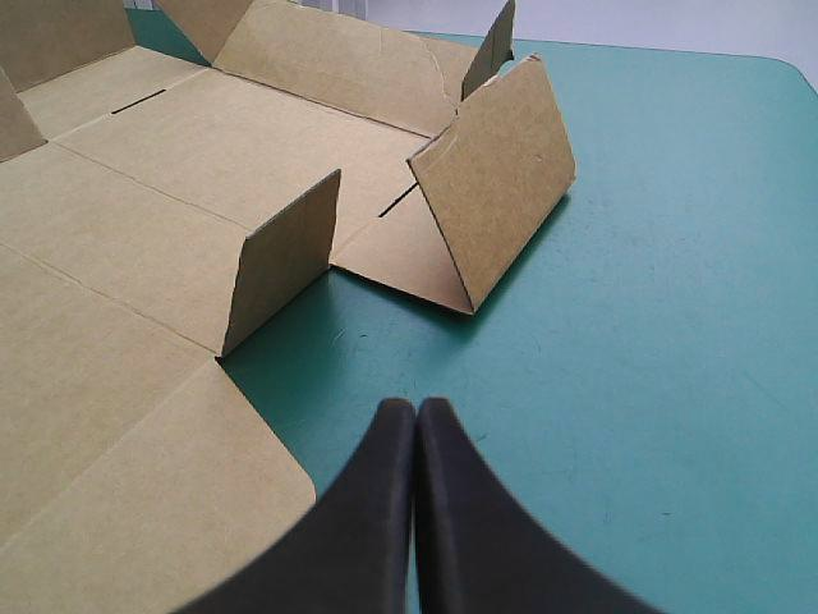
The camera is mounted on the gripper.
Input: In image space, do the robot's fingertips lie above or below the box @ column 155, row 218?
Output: below
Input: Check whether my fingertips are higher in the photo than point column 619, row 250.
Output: no
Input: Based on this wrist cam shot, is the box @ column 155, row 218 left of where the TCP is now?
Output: yes
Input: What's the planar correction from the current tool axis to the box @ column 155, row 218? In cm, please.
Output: left: 17.4 centimetres / down: 4.2 centimetres
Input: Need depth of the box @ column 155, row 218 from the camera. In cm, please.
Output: about 43.2 centimetres
